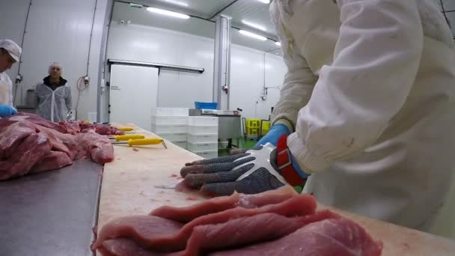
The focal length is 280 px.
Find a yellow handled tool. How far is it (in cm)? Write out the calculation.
Pixel: (144, 142)
Edges: (113, 142), (164, 141)
Apparent span = sqrt((164 - 113)^2 + (142 - 141)^2) = 51 px
Real span: about 19.2 cm
Depth = focal length * real span / apparent span = 280 * 19.2 / 51 = 105.4 cm
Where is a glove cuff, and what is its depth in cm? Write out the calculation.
Pixel: (287, 163)
Edges: (278, 138), (295, 186)
Apparent span = sqrt((295 - 278)^2 + (186 - 138)^2) = 51 px
Real span: about 9.3 cm
Depth = focal length * real span / apparent span = 280 * 9.3 / 51 = 51.1 cm
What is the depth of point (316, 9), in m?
0.608
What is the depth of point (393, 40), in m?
0.420
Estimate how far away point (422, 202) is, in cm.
51.8
